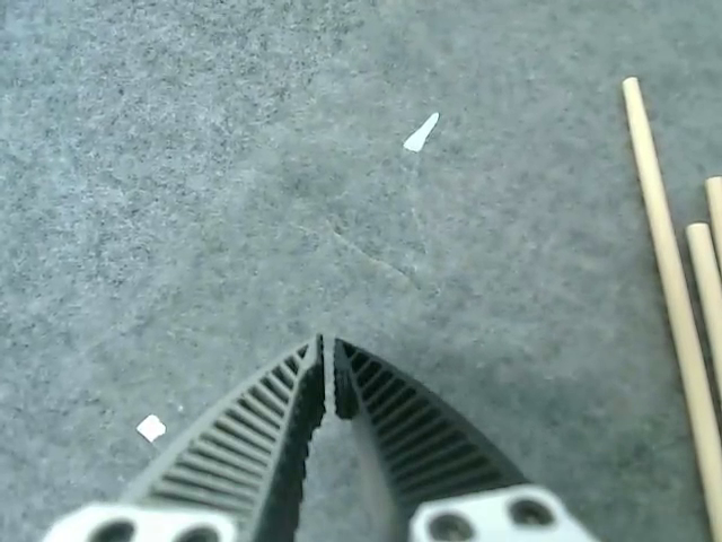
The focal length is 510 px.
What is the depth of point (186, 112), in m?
0.17
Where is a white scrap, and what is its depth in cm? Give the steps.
Location: (420, 132)
Edge pixels: (408, 149), (437, 120)
Size in the image = √((437 - 408)² + (149 - 120)²) = 41 px
Actual size ≈ 1.4 cm
Depth = focal length × actual size / size in the image = 510 × 1.4 / 41 = 17.4 cm
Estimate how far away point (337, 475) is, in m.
0.14
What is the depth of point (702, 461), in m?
0.14
